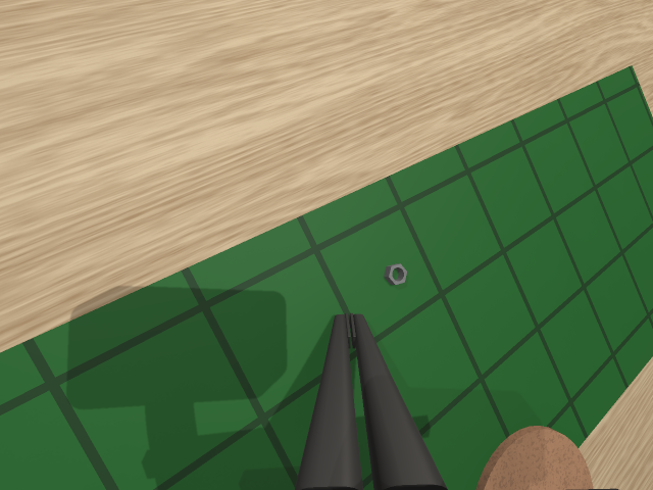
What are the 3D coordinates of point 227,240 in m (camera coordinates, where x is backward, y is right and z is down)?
(-0.118, -0.043, -0.002)

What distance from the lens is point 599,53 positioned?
0.727 feet

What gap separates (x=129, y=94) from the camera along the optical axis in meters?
0.112

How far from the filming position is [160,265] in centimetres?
11.0

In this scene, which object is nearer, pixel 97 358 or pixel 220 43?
pixel 97 358

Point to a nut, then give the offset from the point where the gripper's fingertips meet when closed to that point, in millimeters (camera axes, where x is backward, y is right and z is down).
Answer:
(400,274), offset (-13, 28, -20)

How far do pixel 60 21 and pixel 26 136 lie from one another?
0.159ft

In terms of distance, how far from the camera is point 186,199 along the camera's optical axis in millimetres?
115

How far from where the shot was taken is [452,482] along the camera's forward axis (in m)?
0.141

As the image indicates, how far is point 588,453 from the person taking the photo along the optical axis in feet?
0.576

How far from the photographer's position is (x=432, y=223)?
152mm

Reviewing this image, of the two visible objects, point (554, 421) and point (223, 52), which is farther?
point (554, 421)

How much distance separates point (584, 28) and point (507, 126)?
13.6cm

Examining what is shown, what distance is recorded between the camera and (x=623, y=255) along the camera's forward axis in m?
0.205

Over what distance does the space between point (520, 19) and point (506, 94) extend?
2.51 inches

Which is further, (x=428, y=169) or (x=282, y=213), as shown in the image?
(x=428, y=169)

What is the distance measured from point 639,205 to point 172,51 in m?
0.338

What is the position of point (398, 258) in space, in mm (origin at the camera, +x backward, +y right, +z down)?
(-143, 38, 7)
